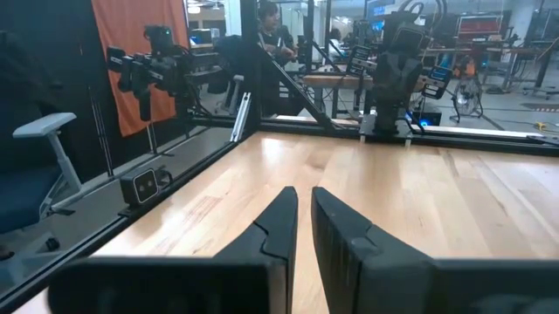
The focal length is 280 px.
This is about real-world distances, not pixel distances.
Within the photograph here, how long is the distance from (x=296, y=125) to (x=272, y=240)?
75.5cm

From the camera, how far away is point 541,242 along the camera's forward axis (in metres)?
0.36

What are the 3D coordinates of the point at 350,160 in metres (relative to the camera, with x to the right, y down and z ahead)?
(0.160, 0.011, 0.620)

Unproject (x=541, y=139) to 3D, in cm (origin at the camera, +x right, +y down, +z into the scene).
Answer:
(62.1, -3.9, 65.9)

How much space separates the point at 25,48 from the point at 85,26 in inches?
13.90

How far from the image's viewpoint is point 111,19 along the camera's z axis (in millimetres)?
1736

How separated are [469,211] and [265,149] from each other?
432 millimetres

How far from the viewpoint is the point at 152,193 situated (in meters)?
0.46

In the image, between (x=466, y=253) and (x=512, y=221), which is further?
(x=512, y=221)

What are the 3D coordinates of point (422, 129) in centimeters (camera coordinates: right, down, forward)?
(36.8, -6.7, 71.8)

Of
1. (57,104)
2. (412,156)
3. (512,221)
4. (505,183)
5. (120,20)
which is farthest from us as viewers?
(120,20)

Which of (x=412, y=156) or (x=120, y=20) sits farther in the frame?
(x=120, y=20)

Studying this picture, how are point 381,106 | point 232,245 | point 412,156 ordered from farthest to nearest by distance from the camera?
point 381,106 > point 412,156 > point 232,245

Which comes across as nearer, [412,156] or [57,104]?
[412,156]

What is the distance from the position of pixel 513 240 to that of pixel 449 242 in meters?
0.09

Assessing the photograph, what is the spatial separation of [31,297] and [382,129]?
71.3cm

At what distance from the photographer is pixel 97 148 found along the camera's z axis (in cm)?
185.4

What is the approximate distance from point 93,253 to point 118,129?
1.87 meters

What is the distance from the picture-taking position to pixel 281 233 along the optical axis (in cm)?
7.0

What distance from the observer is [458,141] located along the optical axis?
2.221ft

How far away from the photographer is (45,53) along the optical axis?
1.50 metres

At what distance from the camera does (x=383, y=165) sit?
59.2 cm

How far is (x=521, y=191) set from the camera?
47.9cm
